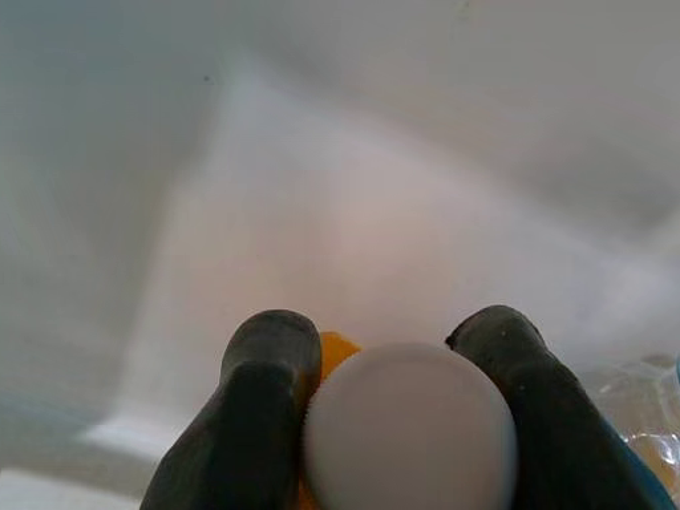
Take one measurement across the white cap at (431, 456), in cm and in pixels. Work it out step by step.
Real size ≈ 2.7 cm
Edges: (304, 456), (515, 456)
Size in pixels = 515 - 304 = 211 px
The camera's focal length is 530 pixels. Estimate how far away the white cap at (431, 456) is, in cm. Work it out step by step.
Depth = focal length × real size / size in pixels = 530 × 2.7 / 211 = 6.8 cm
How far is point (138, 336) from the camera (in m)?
0.15
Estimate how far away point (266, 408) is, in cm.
6.8
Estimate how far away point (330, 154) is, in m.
0.12
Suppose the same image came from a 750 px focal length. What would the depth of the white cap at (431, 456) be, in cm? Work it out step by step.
Depth = focal length × real size / size in pixels = 750 × 2.7 / 211 = 9.6 cm
